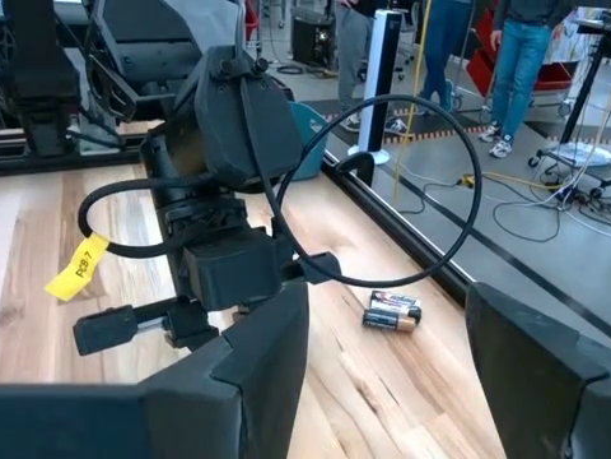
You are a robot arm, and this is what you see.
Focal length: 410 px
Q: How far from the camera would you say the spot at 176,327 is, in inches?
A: Estimated at 10.8 in.
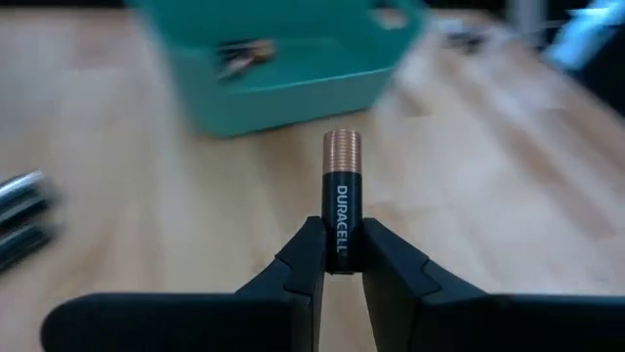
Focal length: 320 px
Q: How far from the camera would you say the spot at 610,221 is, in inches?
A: Estimated at 10.0 in.
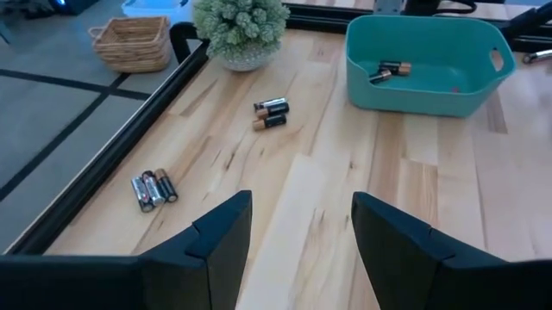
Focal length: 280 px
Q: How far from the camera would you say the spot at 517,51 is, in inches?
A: Estimated at 18.8 in.
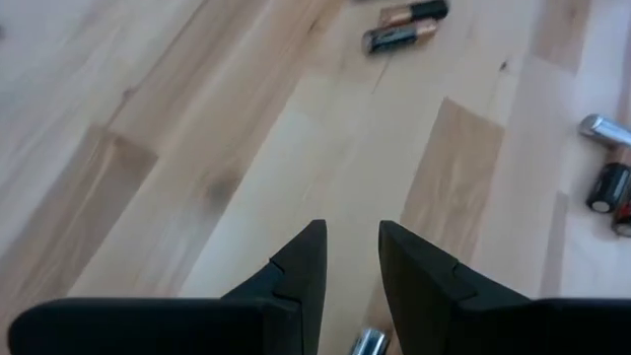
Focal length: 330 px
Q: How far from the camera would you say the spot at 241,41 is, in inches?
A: Estimated at 7.8 in.
